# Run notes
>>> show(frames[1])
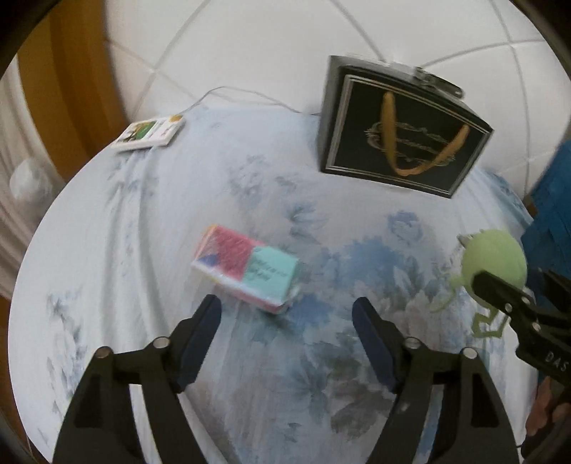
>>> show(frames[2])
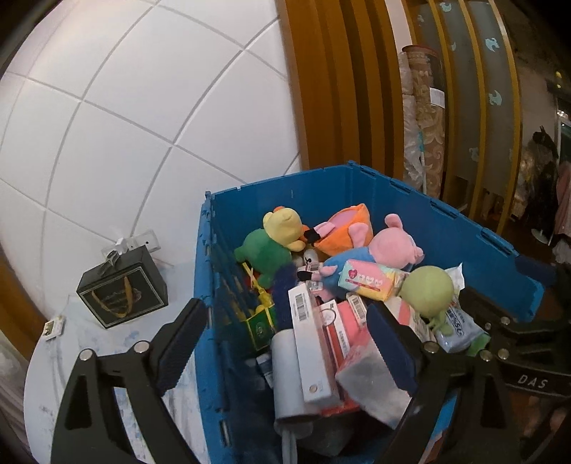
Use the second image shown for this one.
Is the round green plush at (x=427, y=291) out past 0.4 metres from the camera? No.
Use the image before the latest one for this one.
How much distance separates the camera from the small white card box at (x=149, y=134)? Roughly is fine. 0.35 metres.
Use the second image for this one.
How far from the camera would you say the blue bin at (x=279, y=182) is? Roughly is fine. 0.54 metres.
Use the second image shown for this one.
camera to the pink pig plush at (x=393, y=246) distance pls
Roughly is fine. 0.33 metres.
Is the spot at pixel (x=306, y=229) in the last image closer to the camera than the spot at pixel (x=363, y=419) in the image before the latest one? No.
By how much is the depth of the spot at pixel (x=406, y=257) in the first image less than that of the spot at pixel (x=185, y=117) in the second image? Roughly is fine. 0.32 metres.
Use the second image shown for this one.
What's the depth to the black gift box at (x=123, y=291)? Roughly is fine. 0.51 metres.
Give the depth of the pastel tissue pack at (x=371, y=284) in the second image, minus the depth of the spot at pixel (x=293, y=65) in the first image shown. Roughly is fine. -0.11 metres.
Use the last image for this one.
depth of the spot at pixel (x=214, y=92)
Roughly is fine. 0.57 metres.
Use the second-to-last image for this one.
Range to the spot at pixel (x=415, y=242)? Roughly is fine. 0.27 metres.
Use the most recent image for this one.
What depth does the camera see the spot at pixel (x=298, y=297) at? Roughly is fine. 0.23 metres.
